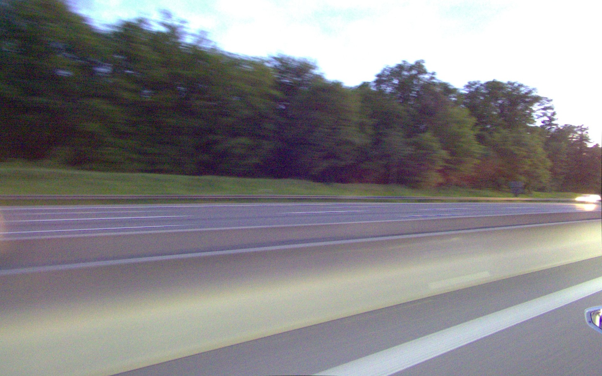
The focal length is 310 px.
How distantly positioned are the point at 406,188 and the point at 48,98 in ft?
157

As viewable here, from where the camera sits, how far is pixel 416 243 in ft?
15.0

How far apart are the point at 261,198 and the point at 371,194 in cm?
1698

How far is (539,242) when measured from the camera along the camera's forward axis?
645cm

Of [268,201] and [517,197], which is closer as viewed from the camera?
[268,201]

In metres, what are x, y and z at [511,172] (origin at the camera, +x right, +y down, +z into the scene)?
(40.43, -3.36, 59.81)

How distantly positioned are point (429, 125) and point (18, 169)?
57956 millimetres

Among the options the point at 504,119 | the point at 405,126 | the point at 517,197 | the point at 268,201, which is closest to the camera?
the point at 268,201

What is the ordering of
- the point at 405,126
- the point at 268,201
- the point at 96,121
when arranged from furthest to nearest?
the point at 405,126
the point at 96,121
the point at 268,201

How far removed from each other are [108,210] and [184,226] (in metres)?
9.46

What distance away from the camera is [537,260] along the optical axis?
6129mm

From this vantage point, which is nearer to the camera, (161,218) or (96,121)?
(161,218)

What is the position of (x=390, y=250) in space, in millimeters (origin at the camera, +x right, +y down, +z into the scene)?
(1208, 803, 4264)

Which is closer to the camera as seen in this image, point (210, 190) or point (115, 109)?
point (210, 190)

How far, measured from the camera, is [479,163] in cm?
5637

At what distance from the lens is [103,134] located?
108 ft

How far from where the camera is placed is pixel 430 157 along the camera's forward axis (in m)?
47.8

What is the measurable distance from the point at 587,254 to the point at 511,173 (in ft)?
201

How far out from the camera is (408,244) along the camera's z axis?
449 centimetres

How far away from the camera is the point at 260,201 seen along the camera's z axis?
97.8 ft

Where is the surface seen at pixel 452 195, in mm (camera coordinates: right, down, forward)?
(23394, 858, 48323)

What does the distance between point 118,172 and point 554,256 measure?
123 feet

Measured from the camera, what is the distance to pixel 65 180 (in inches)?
1035
